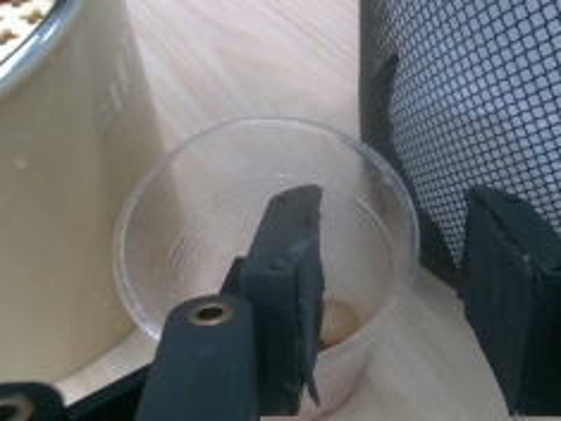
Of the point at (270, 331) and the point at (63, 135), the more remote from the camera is the point at (63, 135).
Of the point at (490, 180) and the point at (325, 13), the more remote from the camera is the point at (325, 13).
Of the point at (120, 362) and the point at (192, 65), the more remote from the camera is the point at (192, 65).
